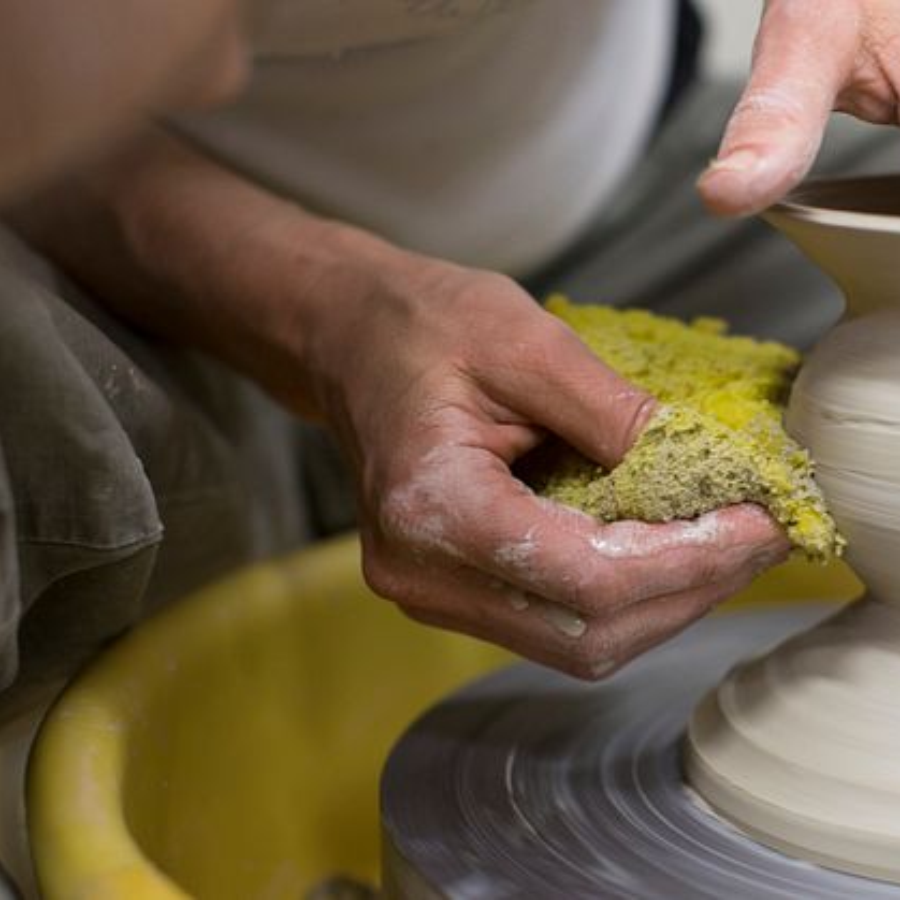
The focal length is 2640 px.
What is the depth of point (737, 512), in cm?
60.8
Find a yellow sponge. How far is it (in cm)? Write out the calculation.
Pixel: (694, 428)
Endpoints: (546, 308), (843, 538)
Apparent span = √((843 - 546)² + (538 - 308)²) = 376 px
Physical span ≈ 8.7 cm
Distance from the camera = focal length × physical span / apparent span = 2640 × 8.7 / 376 = 61.1 cm
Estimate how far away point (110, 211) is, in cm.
77.8
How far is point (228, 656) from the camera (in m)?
0.728
